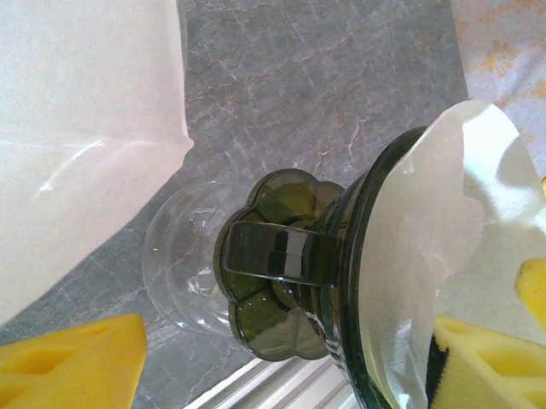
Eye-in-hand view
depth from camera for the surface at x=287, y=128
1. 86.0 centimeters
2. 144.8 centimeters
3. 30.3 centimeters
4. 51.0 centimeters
3
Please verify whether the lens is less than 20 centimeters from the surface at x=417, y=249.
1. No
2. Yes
2
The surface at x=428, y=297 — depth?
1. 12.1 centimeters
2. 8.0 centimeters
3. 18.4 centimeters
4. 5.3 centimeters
2
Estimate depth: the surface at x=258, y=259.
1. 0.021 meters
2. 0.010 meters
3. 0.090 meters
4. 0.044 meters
3
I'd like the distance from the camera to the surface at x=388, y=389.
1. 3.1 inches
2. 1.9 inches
1
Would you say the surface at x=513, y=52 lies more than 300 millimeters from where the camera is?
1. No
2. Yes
2
